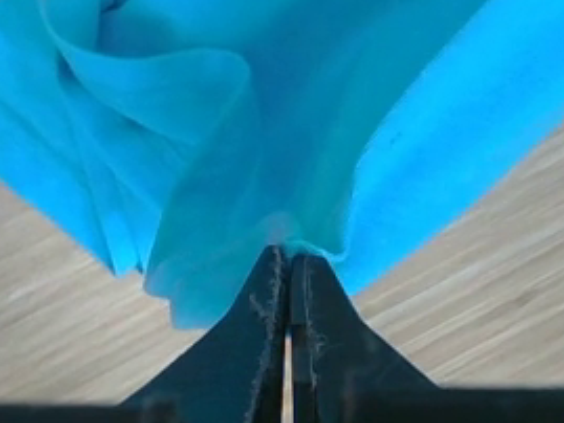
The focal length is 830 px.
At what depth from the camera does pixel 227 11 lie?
0.259 meters

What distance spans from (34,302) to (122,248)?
0.040 meters

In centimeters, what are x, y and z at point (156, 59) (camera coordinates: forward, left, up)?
(25.0, 3.8, 4.6)

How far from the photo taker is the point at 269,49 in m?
0.262

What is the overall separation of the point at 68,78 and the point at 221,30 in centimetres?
5.1

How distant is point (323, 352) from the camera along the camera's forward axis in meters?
0.097

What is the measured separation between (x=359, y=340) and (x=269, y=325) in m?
0.012

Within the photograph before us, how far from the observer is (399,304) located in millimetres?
321

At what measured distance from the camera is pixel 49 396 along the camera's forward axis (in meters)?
0.315

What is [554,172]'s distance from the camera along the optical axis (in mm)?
308

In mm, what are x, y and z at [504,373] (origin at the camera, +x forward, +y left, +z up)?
(340, -92, -67)

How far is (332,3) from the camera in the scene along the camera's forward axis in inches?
10.22

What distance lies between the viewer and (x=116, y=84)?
25.3cm

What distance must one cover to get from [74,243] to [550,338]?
19.2cm

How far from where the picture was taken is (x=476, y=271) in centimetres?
32.0

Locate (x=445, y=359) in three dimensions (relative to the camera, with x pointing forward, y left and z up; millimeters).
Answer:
(333, -66, -59)
